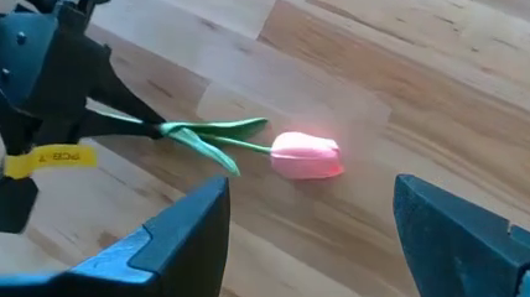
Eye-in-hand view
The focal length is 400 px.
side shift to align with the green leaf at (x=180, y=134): left 4 inches
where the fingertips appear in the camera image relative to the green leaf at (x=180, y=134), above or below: below
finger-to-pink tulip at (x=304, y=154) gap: 7 inches
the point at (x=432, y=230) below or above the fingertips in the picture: below
